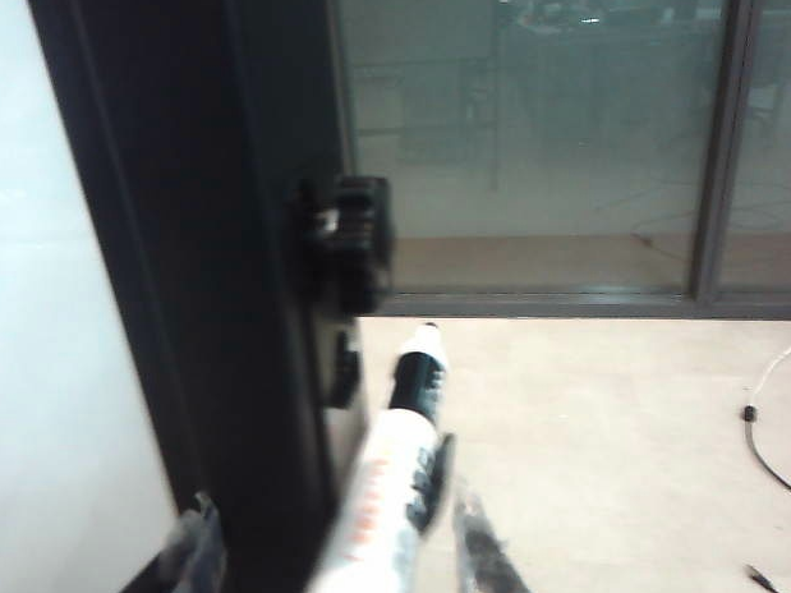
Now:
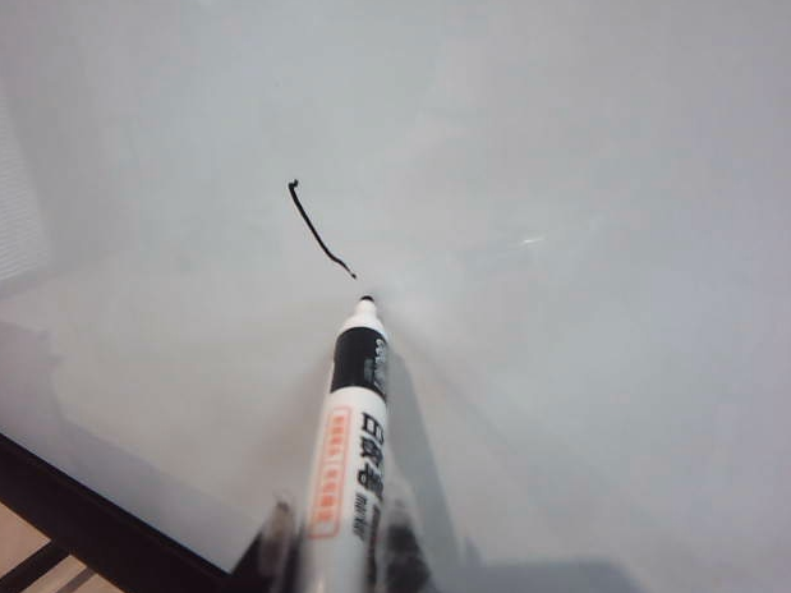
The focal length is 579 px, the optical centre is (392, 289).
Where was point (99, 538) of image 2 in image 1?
out of view
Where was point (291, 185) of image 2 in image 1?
out of view
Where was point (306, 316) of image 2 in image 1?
out of view
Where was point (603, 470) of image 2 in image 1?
out of view
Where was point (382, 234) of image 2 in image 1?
out of view
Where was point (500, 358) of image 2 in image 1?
out of view
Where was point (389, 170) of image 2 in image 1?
out of view
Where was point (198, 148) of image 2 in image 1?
out of view
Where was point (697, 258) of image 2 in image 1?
out of view
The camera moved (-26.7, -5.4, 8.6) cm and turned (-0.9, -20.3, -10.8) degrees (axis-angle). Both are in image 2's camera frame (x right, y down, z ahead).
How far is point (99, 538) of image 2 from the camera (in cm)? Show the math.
In image 1: out of view, so can't triangulate
Estimated depth ≈ 36.8 cm
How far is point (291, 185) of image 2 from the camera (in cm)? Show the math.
In image 1: out of view, so can't triangulate
Estimated depth ≈ 18.8 cm
